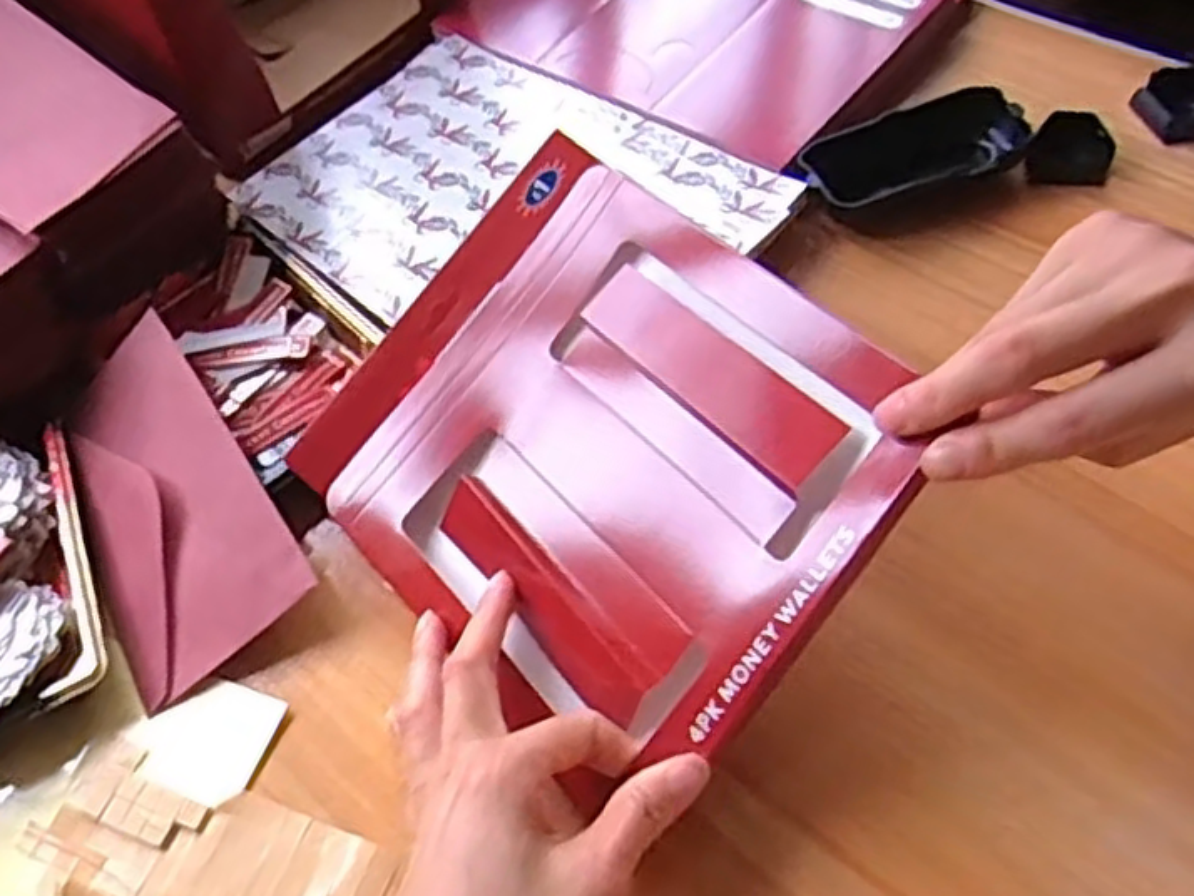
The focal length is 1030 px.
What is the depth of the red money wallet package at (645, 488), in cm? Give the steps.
Opposite edges: (399, 319), (814, 634)
Physical span ≈ 20.5 cm
Span in the image = √((814 − 399)² + (634 − 319)²) = 521 px
Distance from the camera = focal length × physical span / span in the image = 1030 × 20.5 / 521 = 40.5 cm
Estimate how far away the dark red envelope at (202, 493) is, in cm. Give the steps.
Opposite edges: (93, 379), (250, 642)
Physical span ≈ 14.1 cm
Span in the image = √((250 − 93)² + (642 − 379)²) = 306 px
Distance from the camera = focal length × physical span / span in the image = 1030 × 14.1 / 306 = 47.5 cm
